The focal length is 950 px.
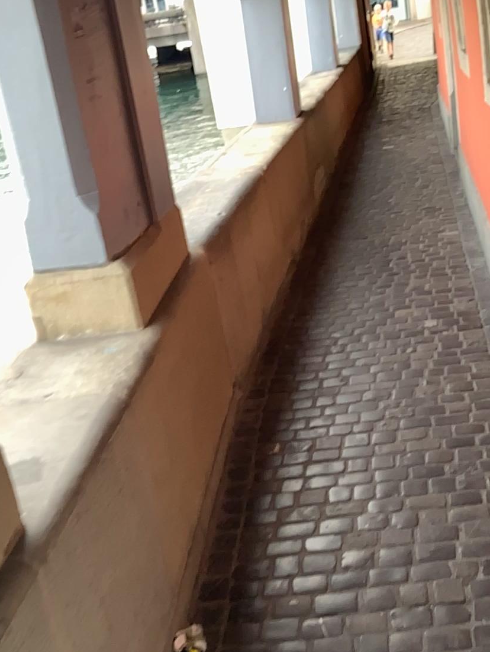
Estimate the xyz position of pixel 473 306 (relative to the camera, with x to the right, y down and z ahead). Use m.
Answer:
(1.07, -0.09, 4.40)

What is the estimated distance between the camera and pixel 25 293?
2743 mm

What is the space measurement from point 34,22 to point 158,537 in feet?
4.39

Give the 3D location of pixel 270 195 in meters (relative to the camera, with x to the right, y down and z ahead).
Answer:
(0.13, -0.66, 4.89)

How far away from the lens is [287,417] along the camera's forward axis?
357cm

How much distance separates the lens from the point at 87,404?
2.18m

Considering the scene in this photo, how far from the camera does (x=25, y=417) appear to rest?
217cm

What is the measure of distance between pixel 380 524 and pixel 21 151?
57.0 inches

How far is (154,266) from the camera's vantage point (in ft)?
10.1

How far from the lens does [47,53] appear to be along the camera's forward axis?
99.0 inches

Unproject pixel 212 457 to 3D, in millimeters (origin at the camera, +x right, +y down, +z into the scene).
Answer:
(-109, 438, 3151)

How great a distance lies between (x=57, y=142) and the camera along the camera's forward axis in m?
2.57

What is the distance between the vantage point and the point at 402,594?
2414mm

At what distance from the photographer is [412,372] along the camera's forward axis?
12.4 feet
